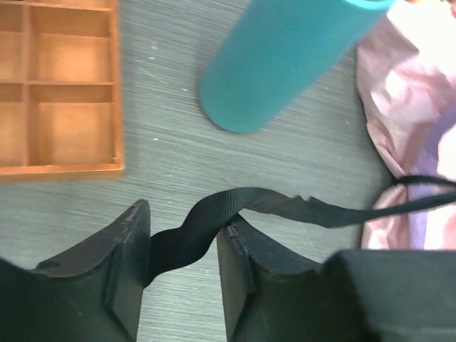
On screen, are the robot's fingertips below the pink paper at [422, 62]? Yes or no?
yes
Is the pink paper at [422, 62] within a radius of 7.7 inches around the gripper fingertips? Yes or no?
no
